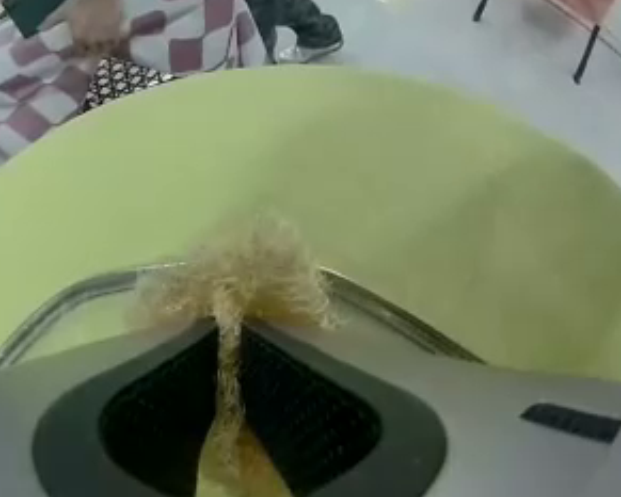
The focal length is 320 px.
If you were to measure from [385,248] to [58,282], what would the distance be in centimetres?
17.2

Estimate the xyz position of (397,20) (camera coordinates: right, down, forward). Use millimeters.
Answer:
(440, -963, 1213)

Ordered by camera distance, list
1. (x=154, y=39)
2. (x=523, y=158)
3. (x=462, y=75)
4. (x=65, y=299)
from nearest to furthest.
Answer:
1. (x=65, y=299)
2. (x=523, y=158)
3. (x=154, y=39)
4. (x=462, y=75)

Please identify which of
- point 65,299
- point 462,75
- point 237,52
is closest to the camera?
point 65,299

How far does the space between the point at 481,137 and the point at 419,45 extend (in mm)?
1293

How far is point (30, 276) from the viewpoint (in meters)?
0.147

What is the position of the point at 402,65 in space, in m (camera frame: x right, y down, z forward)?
(0.384, -0.676, 1.125)

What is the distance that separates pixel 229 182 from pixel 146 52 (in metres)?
0.469

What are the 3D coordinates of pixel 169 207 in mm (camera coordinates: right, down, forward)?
(-75, -20, 162)

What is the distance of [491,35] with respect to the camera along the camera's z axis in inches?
46.46

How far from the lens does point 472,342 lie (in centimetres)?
14.1

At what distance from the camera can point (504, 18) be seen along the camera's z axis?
1220 mm

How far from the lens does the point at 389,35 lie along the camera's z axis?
3.878 ft

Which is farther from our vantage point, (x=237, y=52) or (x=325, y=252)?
(x=237, y=52)

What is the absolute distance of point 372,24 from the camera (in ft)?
3.951

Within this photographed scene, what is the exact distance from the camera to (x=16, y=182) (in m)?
0.165

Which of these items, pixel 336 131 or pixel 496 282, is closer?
pixel 496 282

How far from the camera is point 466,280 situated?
149mm

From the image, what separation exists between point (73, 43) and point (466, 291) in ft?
1.962

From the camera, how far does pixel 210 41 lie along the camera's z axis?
0.481 meters

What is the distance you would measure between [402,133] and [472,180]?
1.74 inches

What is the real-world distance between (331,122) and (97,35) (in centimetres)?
47.2

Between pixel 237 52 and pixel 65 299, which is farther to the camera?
pixel 237 52
